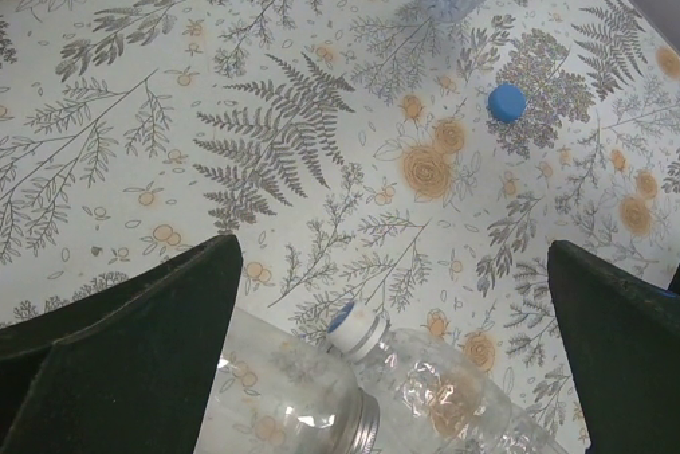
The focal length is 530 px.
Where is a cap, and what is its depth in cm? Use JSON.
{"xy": [507, 102], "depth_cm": 46.0}
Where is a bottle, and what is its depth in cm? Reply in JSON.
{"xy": [454, 418], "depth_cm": 35.7}
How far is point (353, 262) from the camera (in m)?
0.37
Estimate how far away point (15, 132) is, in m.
0.31
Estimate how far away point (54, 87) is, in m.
0.32
